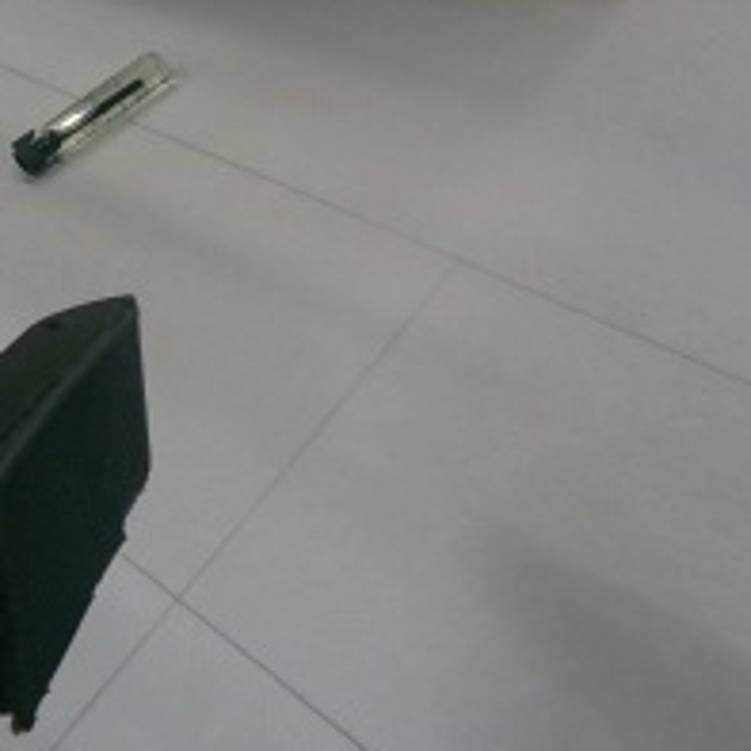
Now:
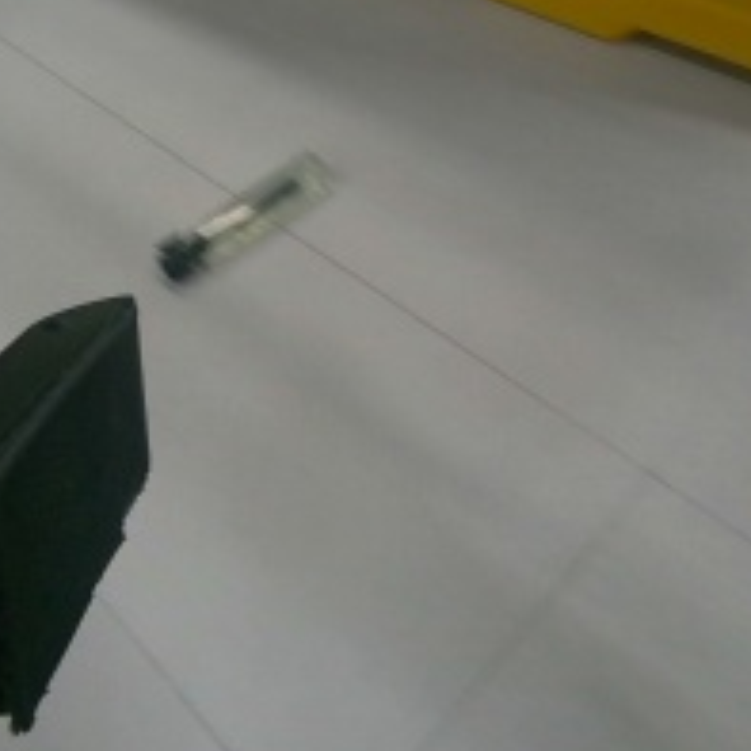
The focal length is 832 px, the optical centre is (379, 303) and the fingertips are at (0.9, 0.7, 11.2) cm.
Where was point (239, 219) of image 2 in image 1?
[90, 116]
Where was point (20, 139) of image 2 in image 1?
out of view
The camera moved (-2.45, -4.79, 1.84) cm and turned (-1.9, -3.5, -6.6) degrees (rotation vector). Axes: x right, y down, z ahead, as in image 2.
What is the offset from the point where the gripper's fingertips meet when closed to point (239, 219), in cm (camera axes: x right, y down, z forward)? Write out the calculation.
Match in image 1: (90, 116)
Lens distortion: small
With the camera's turn undone = (90, 116) rotated by (1.9, 3.5, 6.6) degrees = (168, 62)
Disparity in y = 62 - 219 = -157 px
Pixels from centre = 62 - 303 = -241 px
Depth = (focal length * move down - pixels from centre * move ahead) / disparity = (832 * (-4.79) - (-241) * 1.84) / (-157) = (-3985.28 - (-443.44)) / (-157) = -3541.84 / (-157) = 22.6 cm
Right of the camera = (x - centre x) * depth / focal length = (239 - 379) * 22.6 / 832 = -3.8 cm
Down from the camera = (y - centre y) * depth / focal length = (219 - 303) * 22.6 / 832 = -2.3 cm
From the fingertips = (right, down, depth) - fingertips = (-3.8, -2.3, 22.6) - (0.9, 0.7, 11.2) = (-4.7, -3.0, 11.4) cm
Would the fingertips close on that exact spot? no
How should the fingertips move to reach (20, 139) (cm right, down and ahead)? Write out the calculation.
Match in image 1: out of view, so can't triangulate
Depth by eye ~ 26.4 cm
Right of the camera = (x - centre x) * depth / focal length = (20 - 379) * 26.4 / 832 = -11.4 cm
Down from the camera = (y - centre y) * depth / focal length = (139 - 303) * 26.4 / 832 = -5.2 cm
From the fingertips = (right, down, depth) - fingertips = (-11.4, -5.2, 26.4) - (0.9, 0.7, 11.2) = (-12.3, -5.9, 15.2) cm
Would the fingertips close on that exact spot? no
